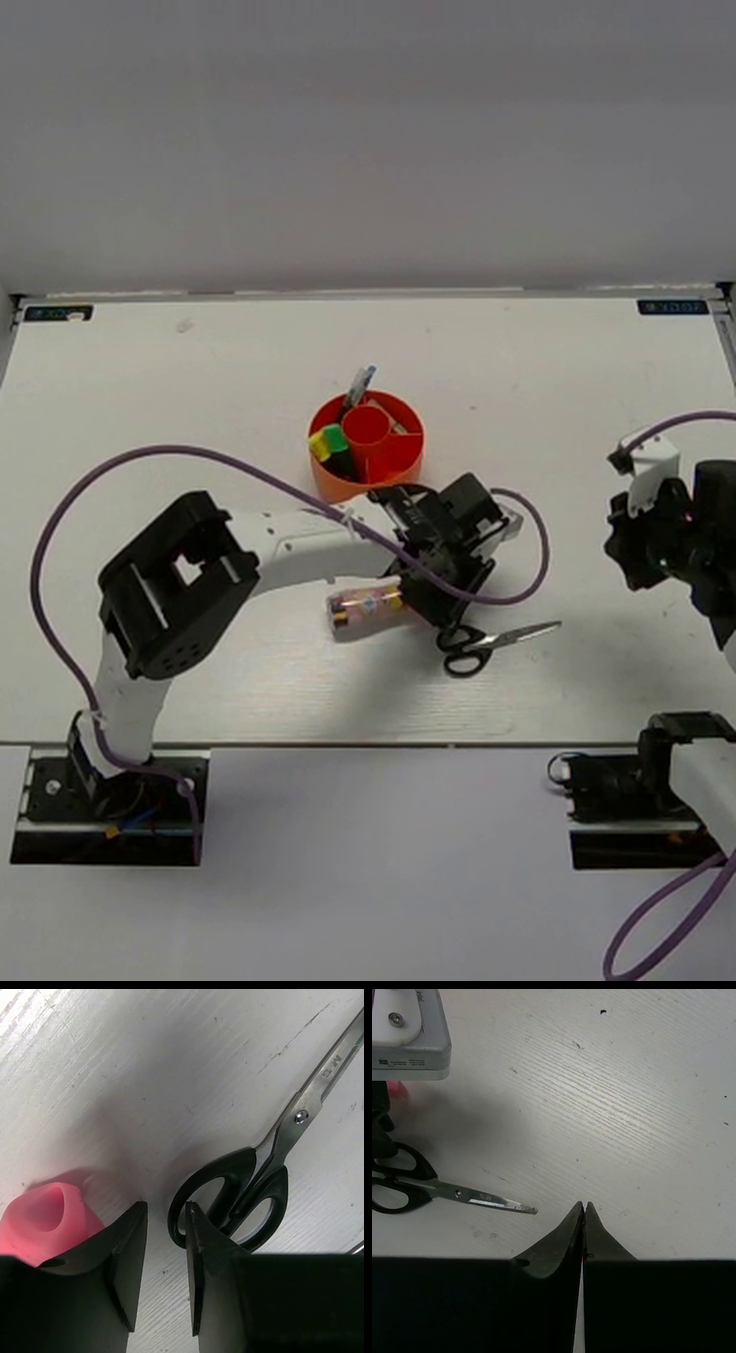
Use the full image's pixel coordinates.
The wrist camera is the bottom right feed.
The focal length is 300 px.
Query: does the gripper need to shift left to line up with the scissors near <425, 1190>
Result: Yes.
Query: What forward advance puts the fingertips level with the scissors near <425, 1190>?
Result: 7.5 cm.
